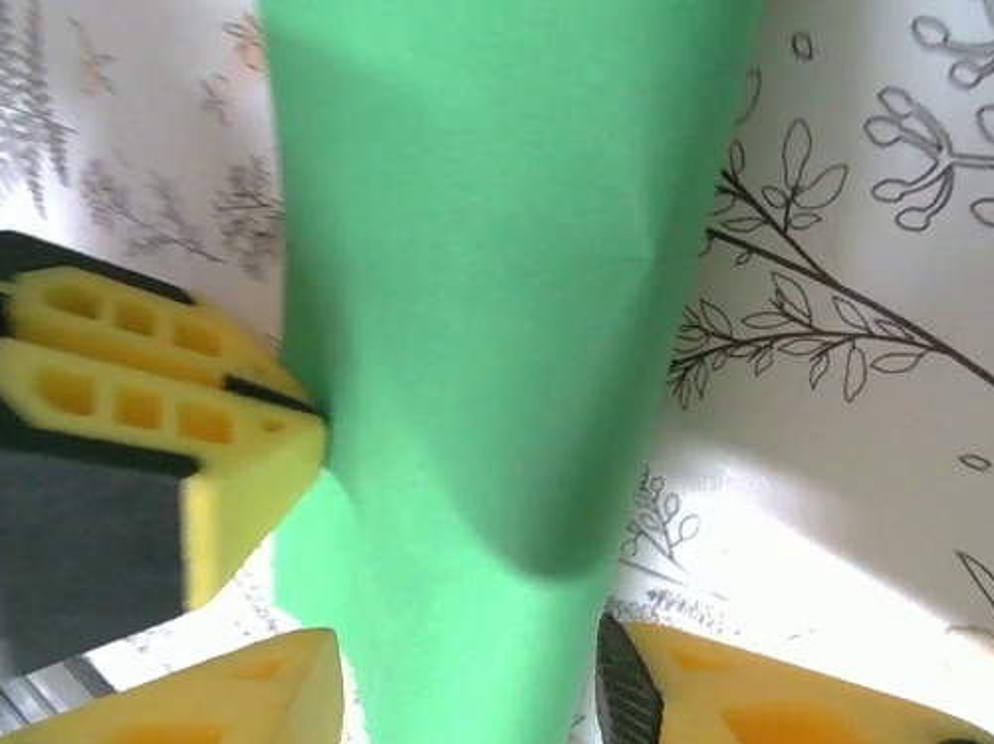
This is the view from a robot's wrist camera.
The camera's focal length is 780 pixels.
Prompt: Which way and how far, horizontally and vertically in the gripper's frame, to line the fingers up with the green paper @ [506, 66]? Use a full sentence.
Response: The in-plane displacement from the gripper axis to the green paper @ [506, 66] amounts to 5 mm to the right and 64 mm up.

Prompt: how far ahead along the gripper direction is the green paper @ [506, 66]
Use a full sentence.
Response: Moving straight along its axis, the tool tip reaches the level of the green paper @ [506, 66] after 42 mm.

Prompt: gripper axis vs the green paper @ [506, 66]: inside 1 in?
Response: No

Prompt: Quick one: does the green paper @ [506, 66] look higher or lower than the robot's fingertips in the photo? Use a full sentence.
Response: In the photo, the green paper @ [506, 66] appears higher than the robot's fingertips.

